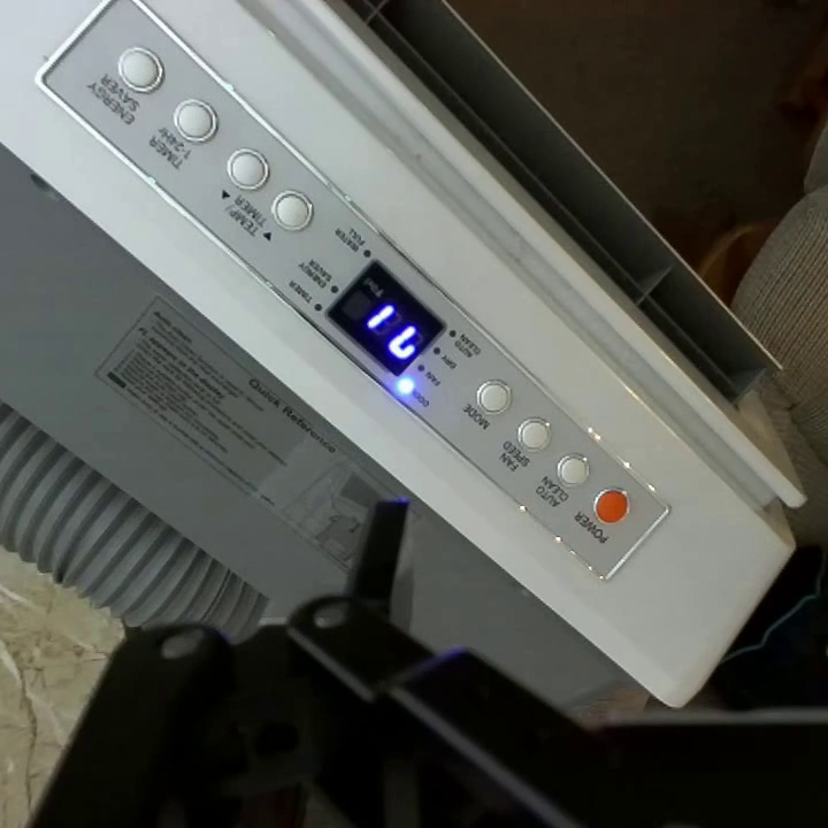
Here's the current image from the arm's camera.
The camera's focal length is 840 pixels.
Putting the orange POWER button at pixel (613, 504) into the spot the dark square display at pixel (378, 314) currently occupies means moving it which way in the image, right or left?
Left.
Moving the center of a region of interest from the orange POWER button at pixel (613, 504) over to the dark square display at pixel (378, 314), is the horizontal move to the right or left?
Left.
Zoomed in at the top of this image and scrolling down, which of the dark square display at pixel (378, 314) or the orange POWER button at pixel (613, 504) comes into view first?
The dark square display.
